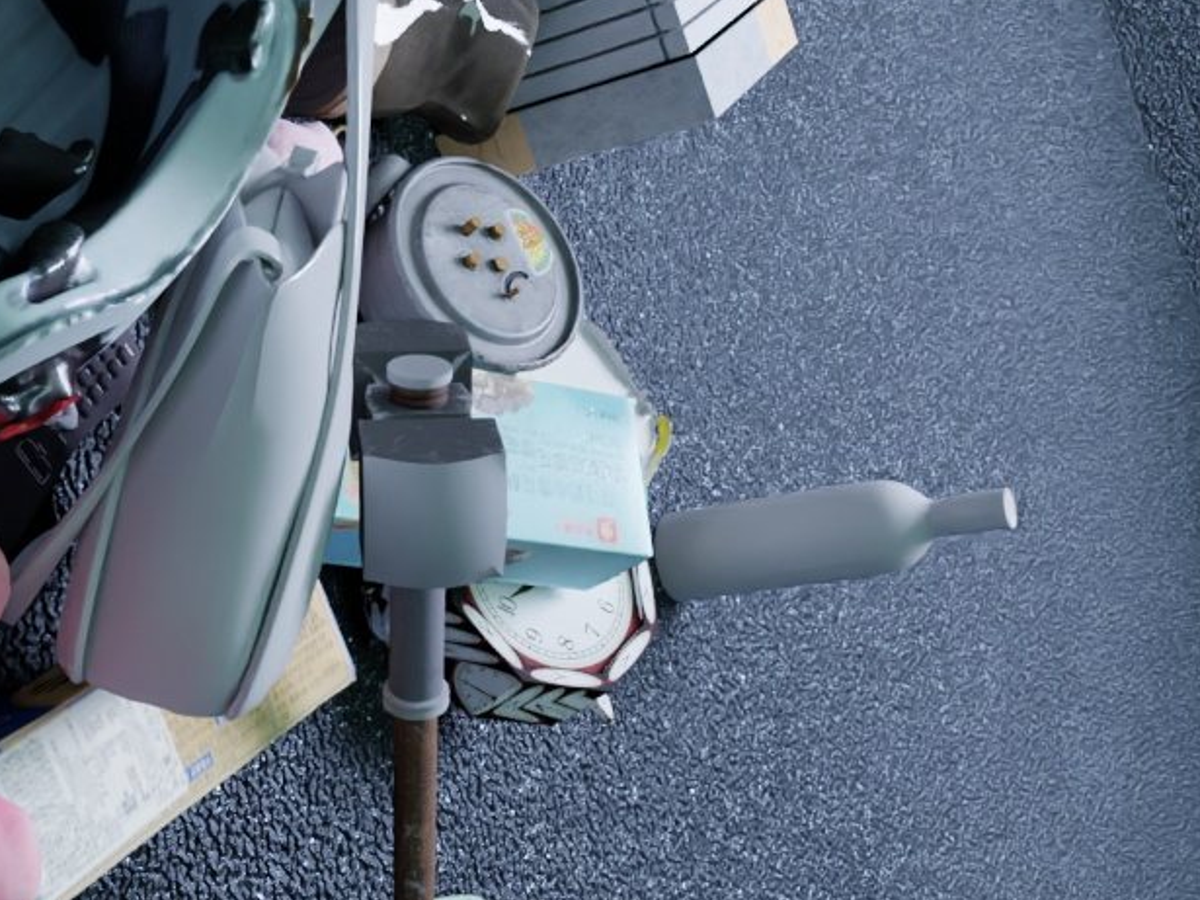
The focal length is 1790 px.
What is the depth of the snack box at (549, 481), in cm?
73.1
